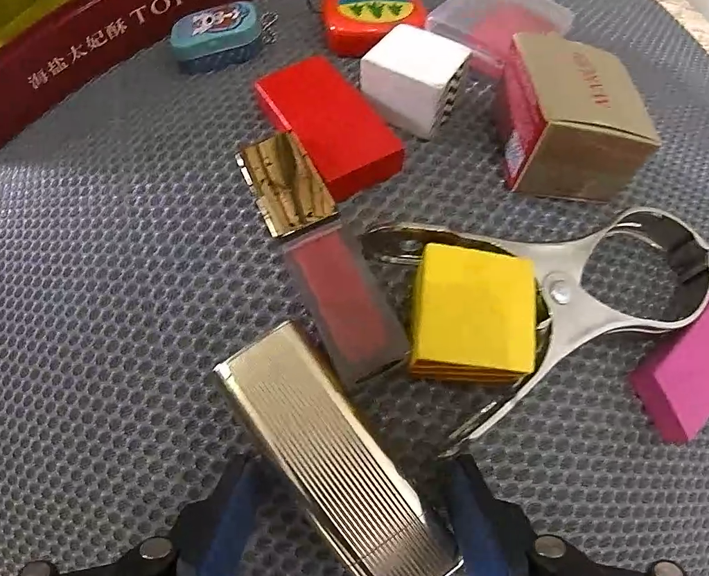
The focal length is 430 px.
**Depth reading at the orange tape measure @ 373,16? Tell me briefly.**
I'd estimate 15.5 centimetres.

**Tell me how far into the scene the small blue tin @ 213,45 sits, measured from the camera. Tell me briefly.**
Close to 15.0 centimetres.

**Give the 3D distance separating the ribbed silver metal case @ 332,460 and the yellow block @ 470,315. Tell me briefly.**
Looks like 4.9 centimetres.

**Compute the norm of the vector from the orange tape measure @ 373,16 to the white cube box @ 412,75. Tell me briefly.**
approx 5.3 centimetres

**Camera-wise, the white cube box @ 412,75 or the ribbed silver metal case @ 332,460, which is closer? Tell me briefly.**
I'd say the ribbed silver metal case.

